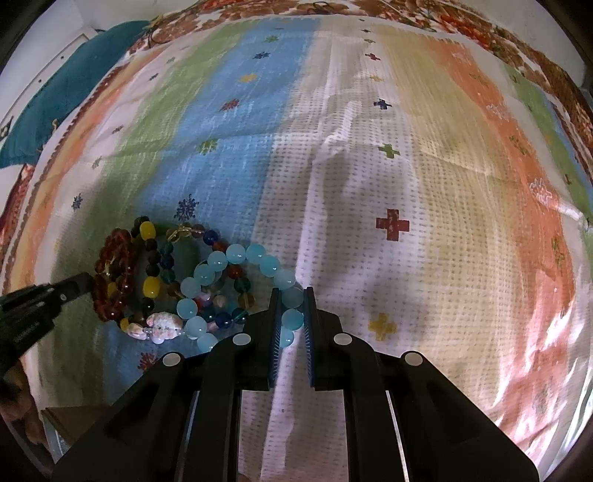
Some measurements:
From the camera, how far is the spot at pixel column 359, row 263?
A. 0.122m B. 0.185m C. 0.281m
A.
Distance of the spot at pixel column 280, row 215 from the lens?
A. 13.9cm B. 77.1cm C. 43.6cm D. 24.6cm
A.
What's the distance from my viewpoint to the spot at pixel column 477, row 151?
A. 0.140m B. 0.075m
A.
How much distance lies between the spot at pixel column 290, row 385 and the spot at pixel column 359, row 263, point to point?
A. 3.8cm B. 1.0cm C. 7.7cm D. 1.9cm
C.
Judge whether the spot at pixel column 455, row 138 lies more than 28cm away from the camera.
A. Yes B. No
B.
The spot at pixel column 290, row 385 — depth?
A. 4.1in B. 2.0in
A.
